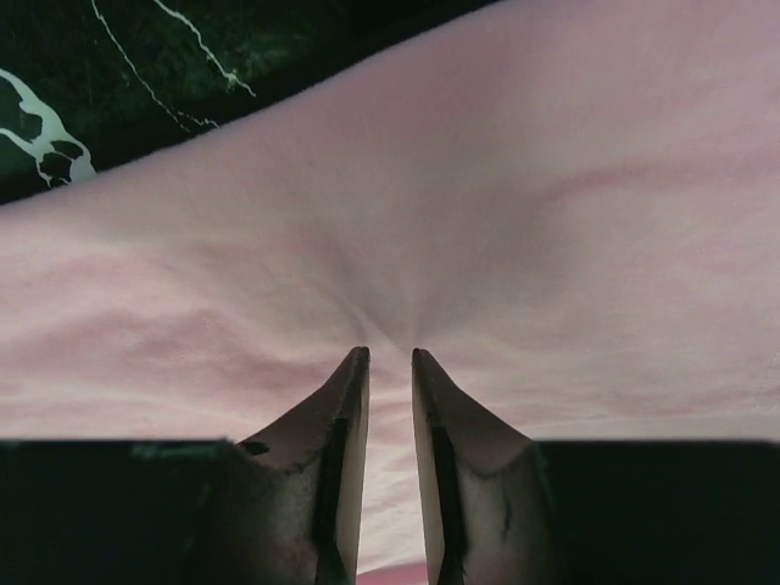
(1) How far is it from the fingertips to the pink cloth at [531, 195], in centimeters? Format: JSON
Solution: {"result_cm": 6.5}
